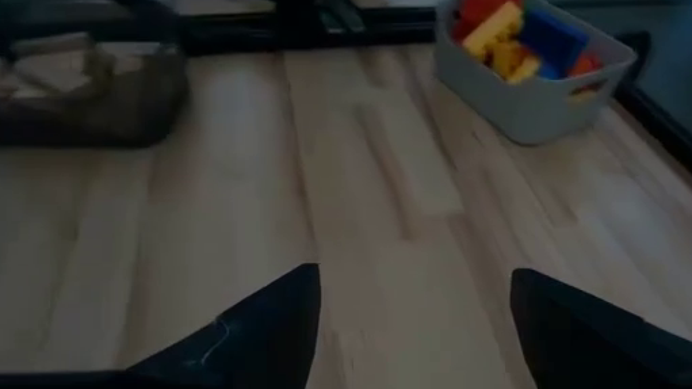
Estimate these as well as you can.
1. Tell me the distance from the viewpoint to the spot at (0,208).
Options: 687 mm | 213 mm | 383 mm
383 mm
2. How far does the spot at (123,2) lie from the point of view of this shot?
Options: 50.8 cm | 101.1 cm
50.8 cm
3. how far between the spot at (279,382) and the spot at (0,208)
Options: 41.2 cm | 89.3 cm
41.2 cm
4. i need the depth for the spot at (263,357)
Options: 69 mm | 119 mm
69 mm
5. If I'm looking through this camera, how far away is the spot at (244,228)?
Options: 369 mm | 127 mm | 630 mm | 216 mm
369 mm
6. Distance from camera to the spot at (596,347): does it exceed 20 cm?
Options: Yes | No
No
